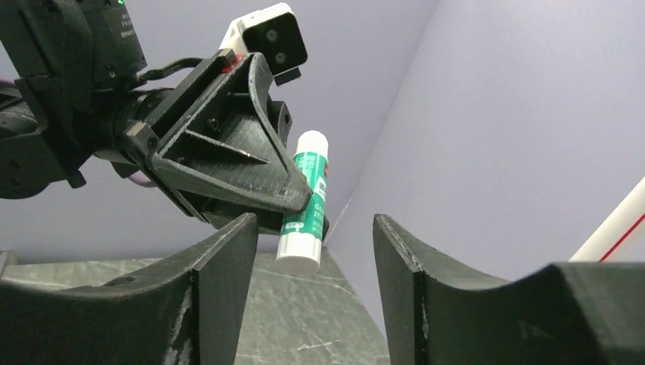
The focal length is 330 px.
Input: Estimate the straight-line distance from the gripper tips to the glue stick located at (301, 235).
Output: Around 0.3in
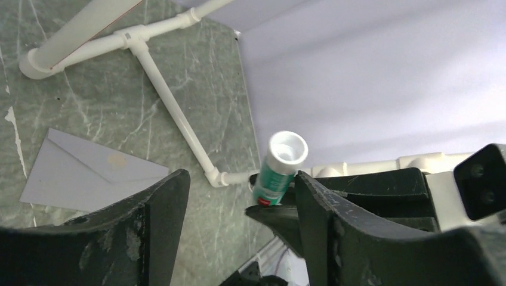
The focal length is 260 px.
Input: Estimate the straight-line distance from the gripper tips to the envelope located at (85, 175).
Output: Around 14.6in
